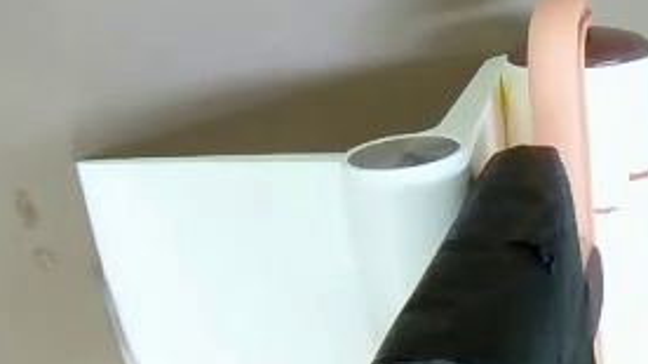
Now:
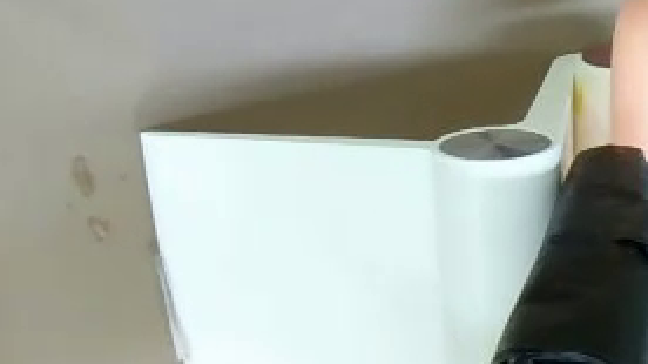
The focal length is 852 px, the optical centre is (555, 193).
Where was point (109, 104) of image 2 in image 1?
[44, 137]
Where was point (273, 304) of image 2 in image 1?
[213, 322]
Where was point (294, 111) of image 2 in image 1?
[226, 131]
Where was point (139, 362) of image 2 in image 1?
out of view
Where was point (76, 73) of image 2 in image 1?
[11, 109]
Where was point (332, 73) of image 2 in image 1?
[261, 92]
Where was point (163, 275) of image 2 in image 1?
[110, 300]
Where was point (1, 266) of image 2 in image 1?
out of view
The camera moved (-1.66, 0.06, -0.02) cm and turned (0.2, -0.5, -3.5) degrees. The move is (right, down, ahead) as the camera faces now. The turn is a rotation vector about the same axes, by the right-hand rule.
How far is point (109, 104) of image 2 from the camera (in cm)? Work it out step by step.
Match in image 1: (44, 137)
Lens distortion: too large to triangulate
Depth ≈ 19.4 cm
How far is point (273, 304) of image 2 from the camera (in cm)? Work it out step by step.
Match in image 1: (213, 322)
Lens distortion: too large to triangulate
Depth ≈ 20.2 cm
